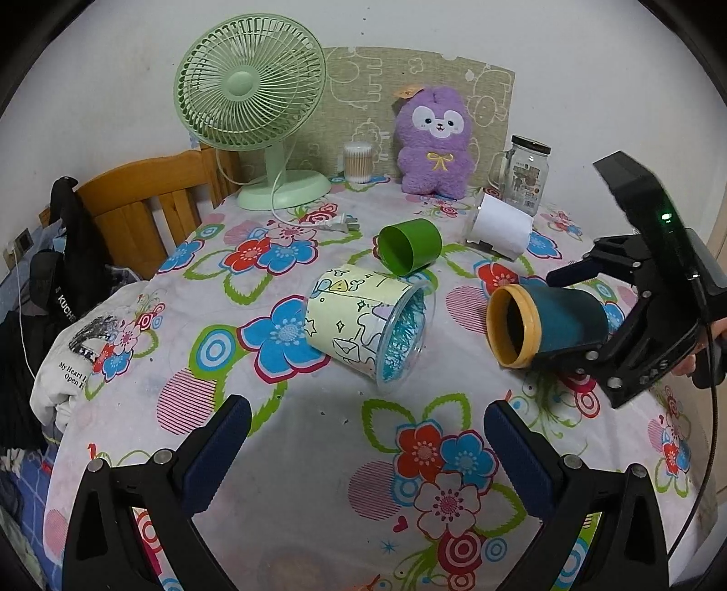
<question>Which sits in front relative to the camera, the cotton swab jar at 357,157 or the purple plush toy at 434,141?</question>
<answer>The purple plush toy</answer>
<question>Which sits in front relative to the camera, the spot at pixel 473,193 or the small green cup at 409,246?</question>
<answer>The small green cup at 409,246</answer>
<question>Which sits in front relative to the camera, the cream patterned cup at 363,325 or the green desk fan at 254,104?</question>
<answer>The cream patterned cup</answer>
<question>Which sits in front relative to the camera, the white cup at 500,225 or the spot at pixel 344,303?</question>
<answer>The spot at pixel 344,303</answer>
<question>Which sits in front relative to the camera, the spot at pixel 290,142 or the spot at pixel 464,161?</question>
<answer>The spot at pixel 464,161</answer>
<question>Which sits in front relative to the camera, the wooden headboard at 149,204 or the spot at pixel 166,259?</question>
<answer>The wooden headboard at 149,204</answer>
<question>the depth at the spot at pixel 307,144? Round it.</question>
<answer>Approx. 20 inches</answer>
